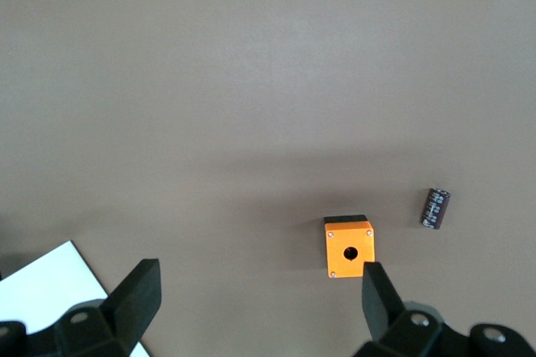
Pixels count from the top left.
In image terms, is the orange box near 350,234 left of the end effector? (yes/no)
no
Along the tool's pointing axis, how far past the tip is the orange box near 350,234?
35.0 centimeters
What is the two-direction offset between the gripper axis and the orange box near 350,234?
10.9 centimeters right / 11.9 centimeters down
